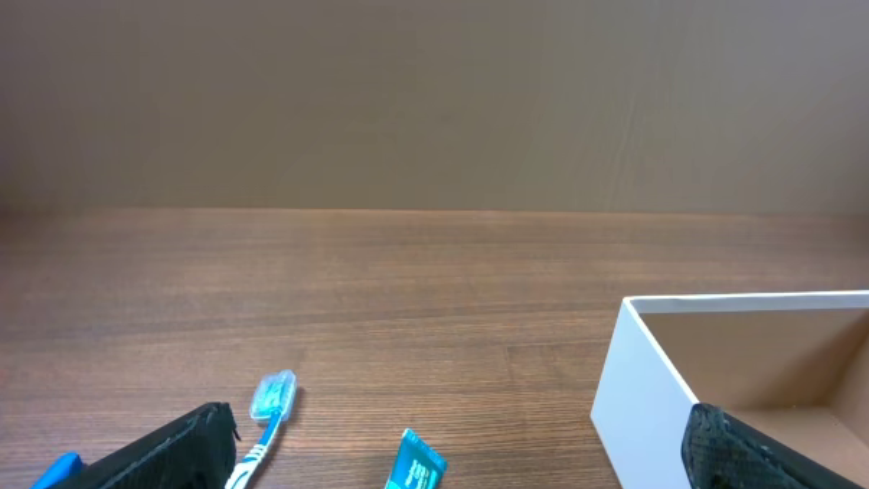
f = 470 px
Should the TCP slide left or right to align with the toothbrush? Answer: left
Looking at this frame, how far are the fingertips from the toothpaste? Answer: 0.183 m
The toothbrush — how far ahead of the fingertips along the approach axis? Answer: 0.154 m
